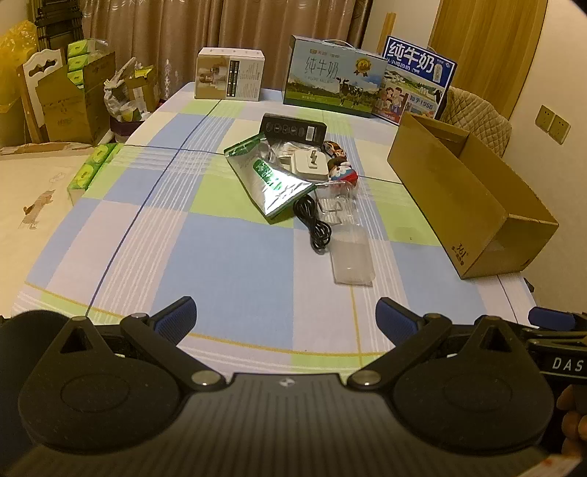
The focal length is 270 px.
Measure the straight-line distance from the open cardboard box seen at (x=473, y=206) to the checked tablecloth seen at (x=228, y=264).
349 mm
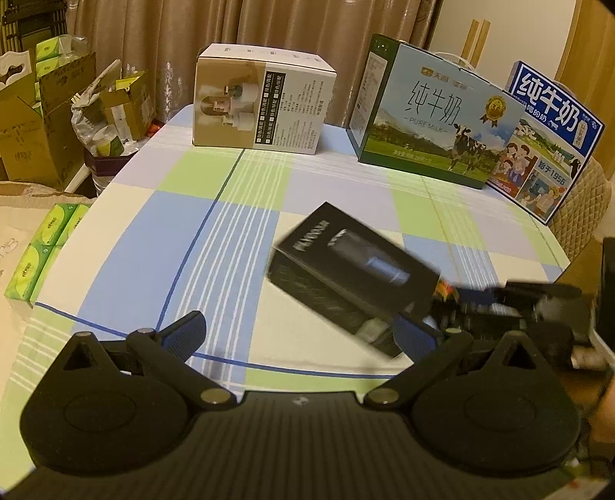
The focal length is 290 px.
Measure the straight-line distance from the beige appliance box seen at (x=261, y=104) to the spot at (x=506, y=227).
444 mm
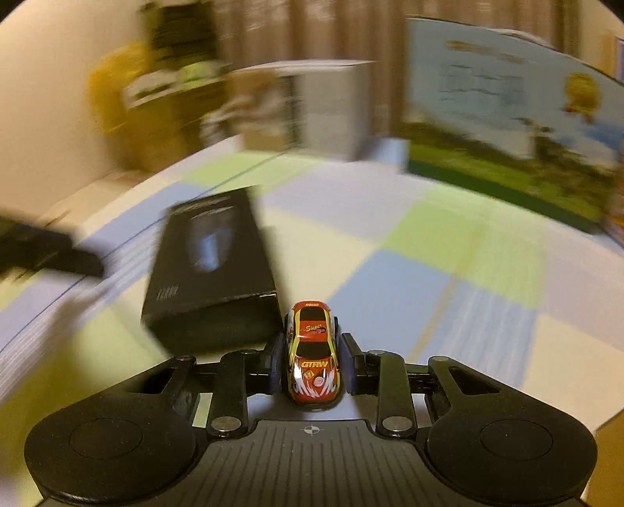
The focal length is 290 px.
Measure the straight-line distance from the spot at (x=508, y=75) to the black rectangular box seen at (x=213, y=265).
332 mm
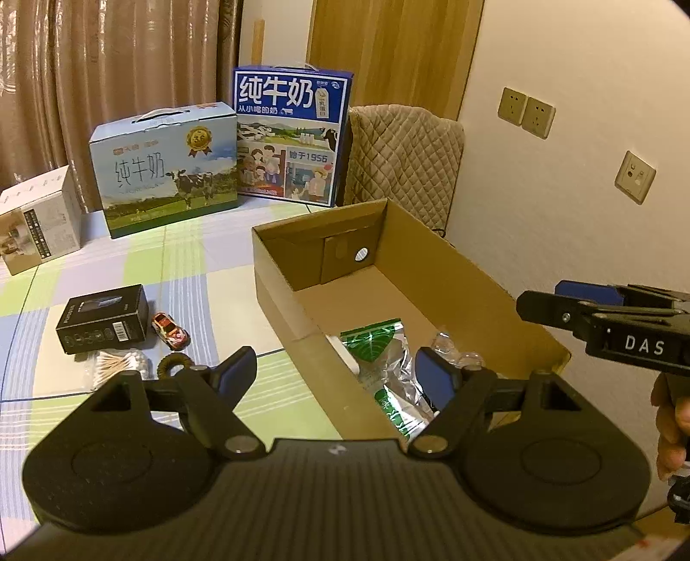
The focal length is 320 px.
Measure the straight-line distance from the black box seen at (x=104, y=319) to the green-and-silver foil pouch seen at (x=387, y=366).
348 mm
